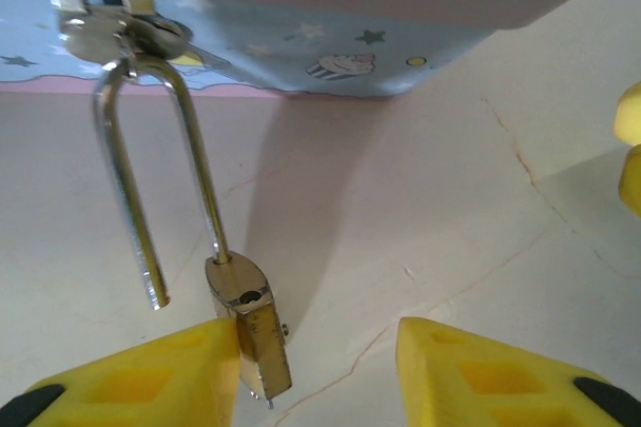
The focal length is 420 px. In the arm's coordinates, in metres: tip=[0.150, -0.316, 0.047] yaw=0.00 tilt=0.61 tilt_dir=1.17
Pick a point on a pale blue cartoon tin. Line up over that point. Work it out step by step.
Pale blue cartoon tin: pixel (321, 38)
Where the gripper would land: (287, 311)
Gap right in the image ~ -0.001 m
Gap up in the image ~ 0.065 m
Image right, in the arm's axes = (cos(yaw), sin(yaw)) = (cos(0.00), sin(0.00)) = (1.000, 0.000)
Image up, in the arm's axes = (-sin(yaw), cos(yaw)) = (0.000, 1.000)
Move = gap right * image right + gap up * image up = -0.001 * (1.000, 0.000) + 0.065 * (0.000, 1.000) = (-0.001, 0.065) m
New position = tip + move = (0.150, -0.316) + (-0.001, 0.065) = (0.149, -0.251) m
Distance to move = sqrt((-0.001)**2 + 0.065**2) = 0.065 m
Lined up to begin with (within 0.02 m)? 0.065 >= 0.02, so no
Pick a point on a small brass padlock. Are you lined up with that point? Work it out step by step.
Small brass padlock: pixel (254, 330)
Where the gripper would land: (287, 311)
Gap right in the image ~ -0.014 m
Gap up in the image ~ 0.001 m
Image right, in the arm's axes = (cos(yaw), sin(yaw)) = (cos(0.00), sin(0.00)) = (1.000, 0.000)
Image up, in the arm's axes = (-sin(yaw), cos(yaw)) = (0.000, 1.000)
Move = gap right * image right + gap up * image up = -0.014 * (1.000, 0.000) + 0.001 * (0.000, 1.000) = (-0.014, 0.001) m
New position = tip + move = (0.150, -0.316) + (-0.014, 0.001) = (0.136, -0.315) m
Distance to move = sqrt((-0.014)**2 + 0.001**2) = 0.014 m
Lined up (within 0.02 m)? 0.014 < 0.02, so yes
